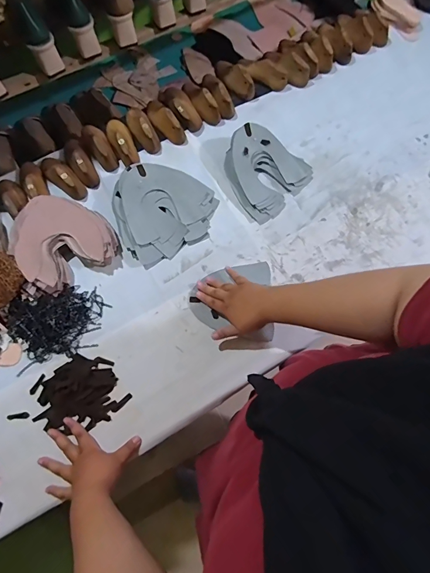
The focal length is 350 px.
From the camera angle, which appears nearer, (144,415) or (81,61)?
(144,415)

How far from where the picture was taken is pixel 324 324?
1.656 ft

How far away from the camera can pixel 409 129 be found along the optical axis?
0.837m

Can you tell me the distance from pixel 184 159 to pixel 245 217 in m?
0.212

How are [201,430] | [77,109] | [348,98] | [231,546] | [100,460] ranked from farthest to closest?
[201,430], [77,109], [348,98], [100,460], [231,546]

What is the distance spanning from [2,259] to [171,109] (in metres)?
0.495

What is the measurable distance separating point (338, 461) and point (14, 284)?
0.636 meters

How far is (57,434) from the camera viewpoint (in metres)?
0.616

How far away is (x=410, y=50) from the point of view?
0.916 meters

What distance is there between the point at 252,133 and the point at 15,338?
656mm

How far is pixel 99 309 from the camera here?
70.3 cm

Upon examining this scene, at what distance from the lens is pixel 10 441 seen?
620 mm

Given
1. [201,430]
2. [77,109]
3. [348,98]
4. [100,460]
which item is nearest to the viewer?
[100,460]

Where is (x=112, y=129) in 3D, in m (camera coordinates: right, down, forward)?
(-0.239, -0.365, 0.802)

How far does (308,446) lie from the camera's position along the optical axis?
0.265m

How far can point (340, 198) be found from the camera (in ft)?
2.533

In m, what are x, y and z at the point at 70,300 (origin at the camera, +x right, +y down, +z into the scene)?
(-0.293, 0.029, 0.700)

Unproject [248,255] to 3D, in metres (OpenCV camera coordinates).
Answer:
(0.072, -0.065, 0.734)

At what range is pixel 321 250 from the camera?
73.3 centimetres

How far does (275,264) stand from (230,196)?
0.191m

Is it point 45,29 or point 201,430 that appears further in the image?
point 201,430

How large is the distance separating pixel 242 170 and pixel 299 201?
0.481 feet

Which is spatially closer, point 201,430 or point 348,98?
point 348,98
